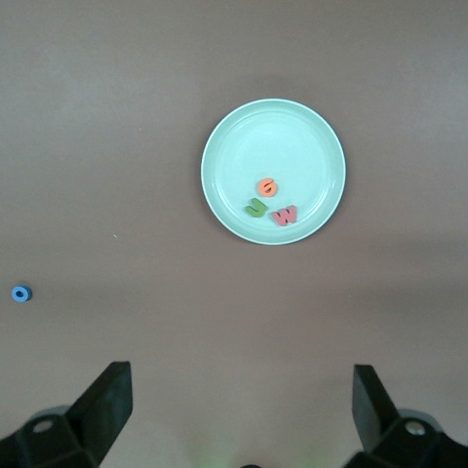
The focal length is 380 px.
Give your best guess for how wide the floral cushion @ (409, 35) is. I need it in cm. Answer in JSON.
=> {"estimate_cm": null}
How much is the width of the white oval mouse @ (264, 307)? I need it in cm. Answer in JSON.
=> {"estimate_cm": null}
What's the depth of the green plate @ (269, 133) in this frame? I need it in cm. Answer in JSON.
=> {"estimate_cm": 52.5}
